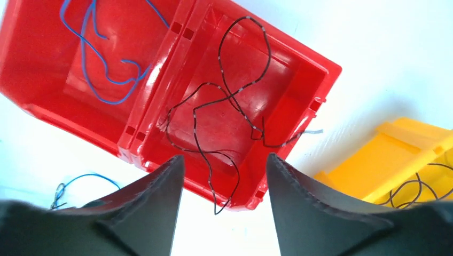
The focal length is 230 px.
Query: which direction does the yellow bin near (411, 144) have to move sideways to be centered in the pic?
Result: left
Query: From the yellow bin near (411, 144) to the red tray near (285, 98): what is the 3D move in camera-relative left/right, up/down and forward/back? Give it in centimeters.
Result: 10.9 cm to the left, 4.6 cm up, 3.2 cm forward
